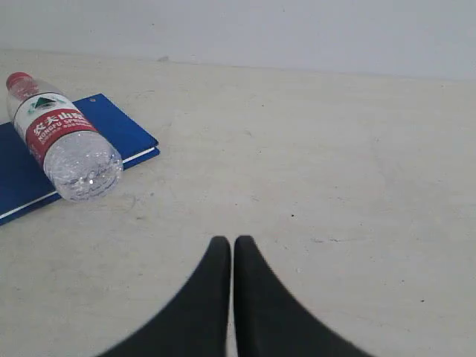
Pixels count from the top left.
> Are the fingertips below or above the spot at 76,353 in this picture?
Above.
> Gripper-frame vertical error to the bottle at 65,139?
Down by 0.021 m.
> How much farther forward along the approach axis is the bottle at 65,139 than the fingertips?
0.209 m.
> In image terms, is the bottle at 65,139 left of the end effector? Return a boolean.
True
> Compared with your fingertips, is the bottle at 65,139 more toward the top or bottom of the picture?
Top.
